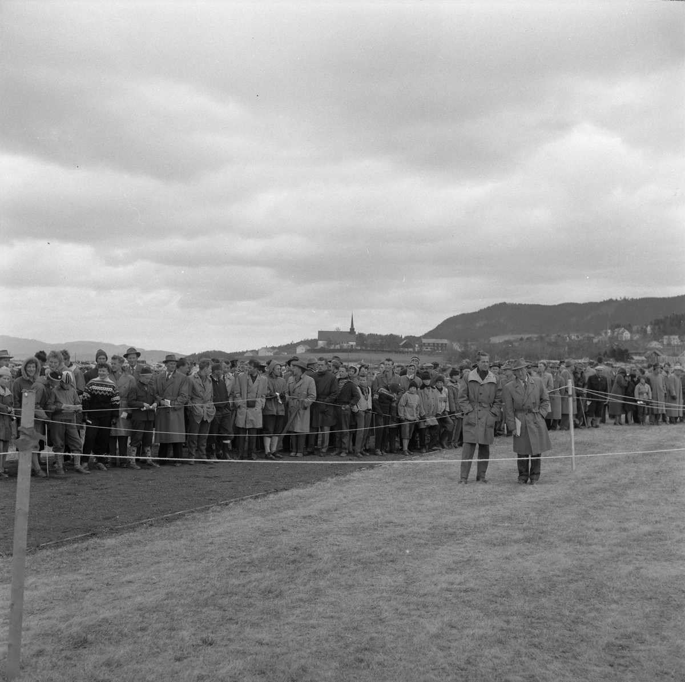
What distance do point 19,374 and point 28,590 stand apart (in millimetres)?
6824

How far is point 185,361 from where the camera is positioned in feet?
44.0

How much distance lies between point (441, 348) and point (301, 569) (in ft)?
127

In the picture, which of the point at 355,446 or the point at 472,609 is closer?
the point at 472,609

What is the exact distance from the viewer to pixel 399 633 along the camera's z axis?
496 cm

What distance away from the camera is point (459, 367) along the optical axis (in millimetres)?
20875

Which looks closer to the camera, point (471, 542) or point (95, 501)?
point (471, 542)

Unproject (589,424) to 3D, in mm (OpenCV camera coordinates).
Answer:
(7721, 2597, 22391)

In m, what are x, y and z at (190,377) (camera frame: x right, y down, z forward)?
(-2.84, 0.68, 13.35)

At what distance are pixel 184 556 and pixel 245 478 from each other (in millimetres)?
4770

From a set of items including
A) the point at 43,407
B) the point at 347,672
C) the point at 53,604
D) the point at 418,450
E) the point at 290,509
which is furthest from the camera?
the point at 418,450

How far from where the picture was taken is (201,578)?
609cm

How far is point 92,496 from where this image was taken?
379 inches

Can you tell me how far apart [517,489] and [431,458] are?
4454 millimetres

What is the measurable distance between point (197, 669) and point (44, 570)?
2.58 m

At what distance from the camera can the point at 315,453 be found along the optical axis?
15383mm

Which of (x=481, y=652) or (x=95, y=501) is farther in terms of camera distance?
(x=95, y=501)

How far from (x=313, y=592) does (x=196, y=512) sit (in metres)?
3.32

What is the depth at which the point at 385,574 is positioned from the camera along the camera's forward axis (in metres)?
6.28

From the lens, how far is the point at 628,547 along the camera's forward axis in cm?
721

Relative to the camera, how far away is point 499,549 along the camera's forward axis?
714 cm

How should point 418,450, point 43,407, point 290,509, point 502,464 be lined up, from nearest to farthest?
point 290,509 < point 43,407 < point 502,464 < point 418,450

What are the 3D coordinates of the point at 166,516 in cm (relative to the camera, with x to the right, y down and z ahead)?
(-206, 206, 841)
